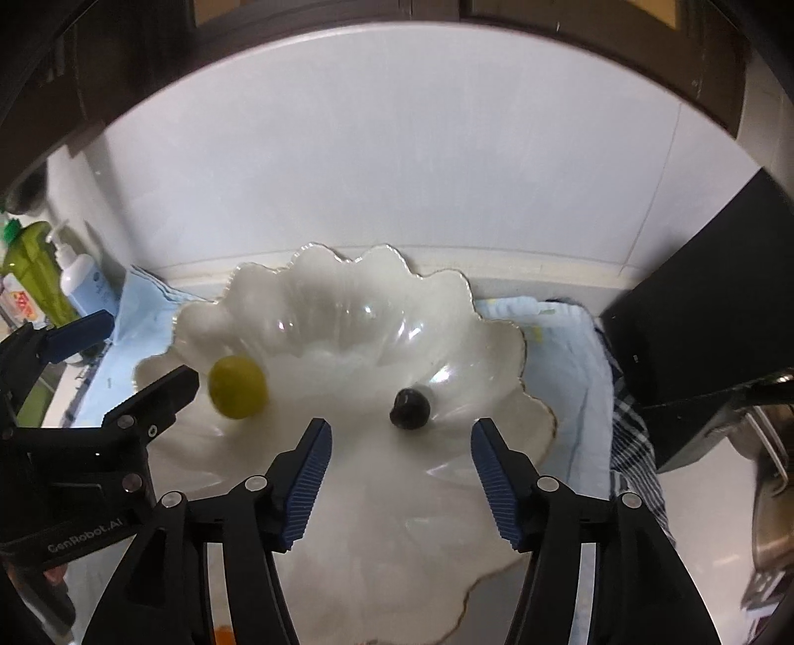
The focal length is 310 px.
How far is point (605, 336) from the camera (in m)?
0.250
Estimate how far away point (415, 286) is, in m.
0.230
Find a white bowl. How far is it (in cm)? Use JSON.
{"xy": [395, 547], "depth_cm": 15.4}
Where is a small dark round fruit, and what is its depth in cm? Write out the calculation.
Location: (409, 413)
Opposite edges: (404, 429), (418, 391)
Size in the image = √((418 − 404)² + (429 − 391)²) = 40 px
Physical size ≈ 2.8 cm
Distance from the camera = focal length × physical size / size in the image = 310 × 2.8 / 40 = 21.7 cm
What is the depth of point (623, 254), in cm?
23.6
